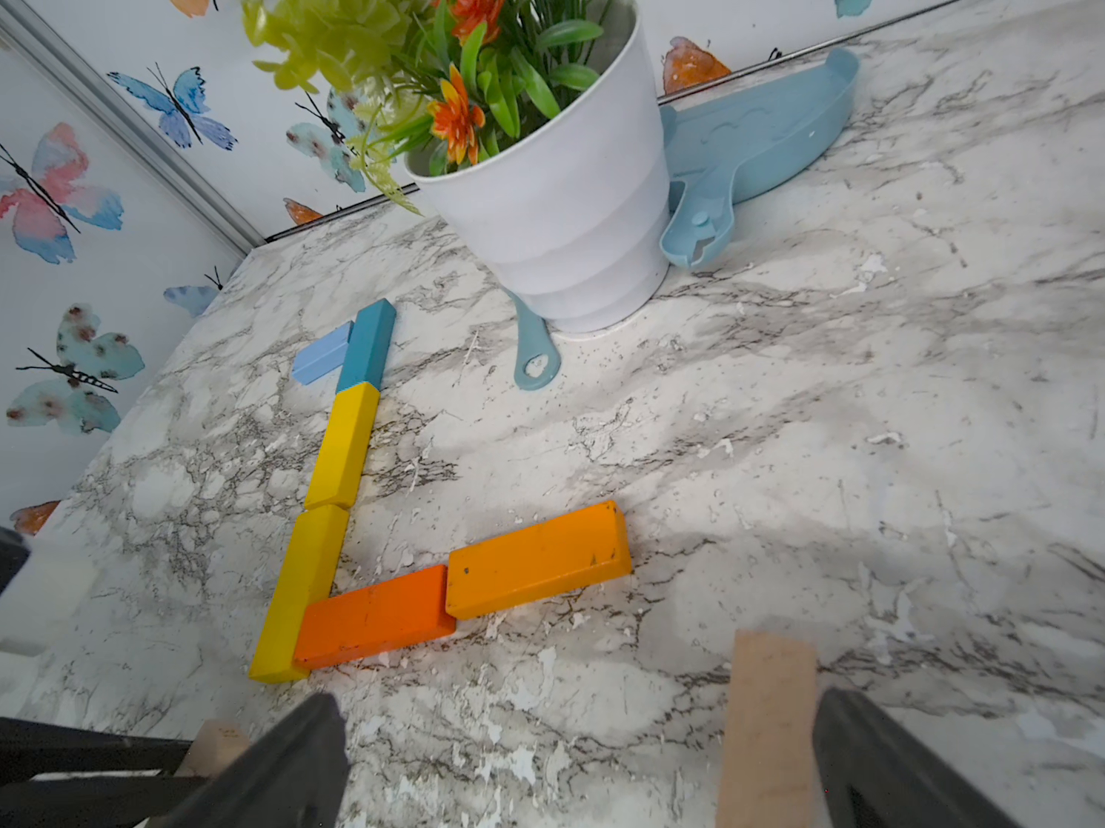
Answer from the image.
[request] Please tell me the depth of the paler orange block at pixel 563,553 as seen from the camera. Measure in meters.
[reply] I'd estimate 0.22 m.
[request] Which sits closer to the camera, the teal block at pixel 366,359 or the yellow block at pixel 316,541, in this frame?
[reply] The yellow block is closest.
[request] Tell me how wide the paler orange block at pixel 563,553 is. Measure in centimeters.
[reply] About 3 cm.
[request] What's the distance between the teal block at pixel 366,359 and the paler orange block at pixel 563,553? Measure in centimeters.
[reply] 24 cm
